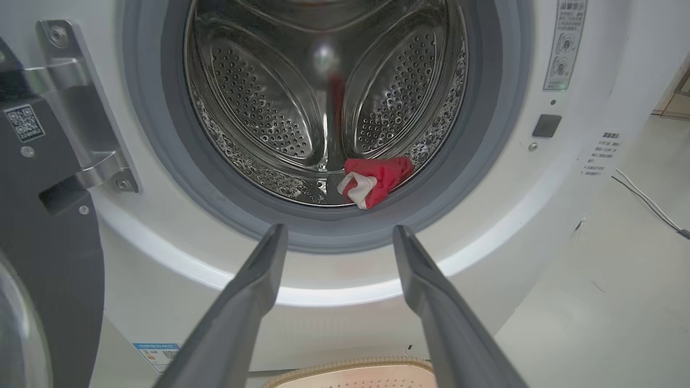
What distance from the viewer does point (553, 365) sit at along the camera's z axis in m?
0.497

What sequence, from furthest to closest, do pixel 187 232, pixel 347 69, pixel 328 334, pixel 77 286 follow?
pixel 347 69 → pixel 328 334 → pixel 187 232 → pixel 77 286

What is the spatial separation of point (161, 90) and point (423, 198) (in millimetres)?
257

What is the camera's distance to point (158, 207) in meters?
0.255

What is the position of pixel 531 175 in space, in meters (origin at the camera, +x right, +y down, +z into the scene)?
(0.192, -0.015, 0.266)

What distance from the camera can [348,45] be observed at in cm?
48.4

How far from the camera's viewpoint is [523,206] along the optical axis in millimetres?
280

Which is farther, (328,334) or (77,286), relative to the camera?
(328,334)

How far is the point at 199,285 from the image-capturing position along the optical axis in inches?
11.59

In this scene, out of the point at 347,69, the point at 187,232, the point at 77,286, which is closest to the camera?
the point at 77,286

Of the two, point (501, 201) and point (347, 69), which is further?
point (347, 69)

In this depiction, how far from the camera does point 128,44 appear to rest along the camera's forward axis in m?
0.178

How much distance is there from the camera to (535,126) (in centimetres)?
23.7

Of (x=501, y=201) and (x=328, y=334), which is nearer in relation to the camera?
(x=501, y=201)

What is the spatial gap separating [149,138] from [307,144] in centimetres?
40.8

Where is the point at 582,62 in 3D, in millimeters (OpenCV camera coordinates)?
(196, -105, 206)

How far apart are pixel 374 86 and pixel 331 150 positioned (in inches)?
6.74

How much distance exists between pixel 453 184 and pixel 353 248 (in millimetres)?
129

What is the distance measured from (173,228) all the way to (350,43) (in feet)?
1.371

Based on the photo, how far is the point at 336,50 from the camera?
19.31 inches

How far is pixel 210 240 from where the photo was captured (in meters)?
0.286

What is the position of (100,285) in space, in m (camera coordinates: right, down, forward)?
(-0.200, 0.078, 0.211)

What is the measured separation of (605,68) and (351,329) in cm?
39.7
